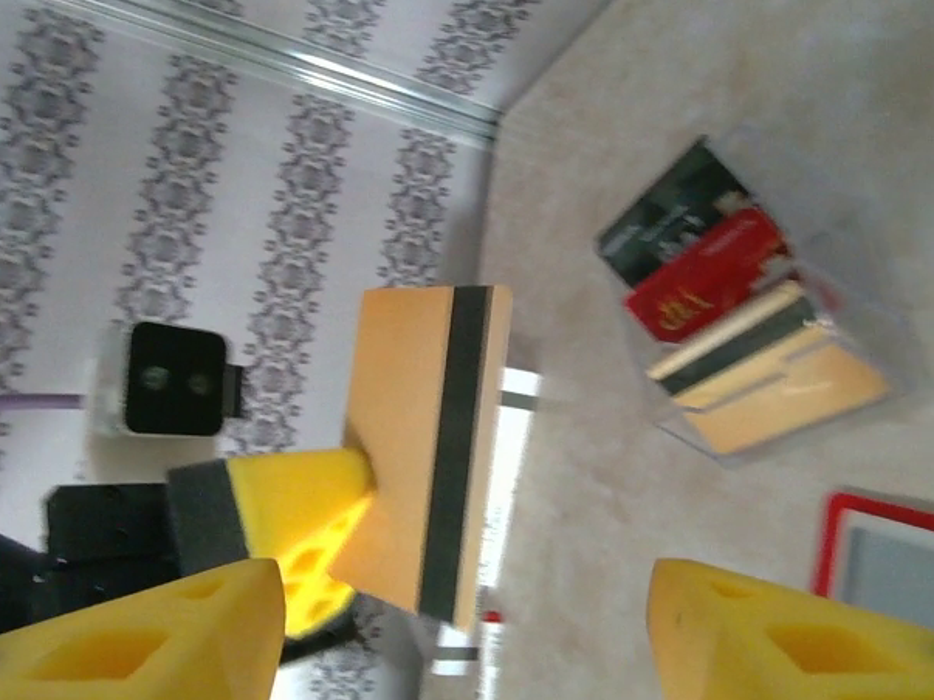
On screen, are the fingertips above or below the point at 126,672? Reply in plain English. The fingertips appear above the point at 126,672 in the picture.
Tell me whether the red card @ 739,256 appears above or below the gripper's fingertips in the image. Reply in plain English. The red card @ 739,256 appears above the gripper's fingertips in the image.
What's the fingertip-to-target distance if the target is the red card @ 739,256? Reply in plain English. I'd put it at 21.9cm.
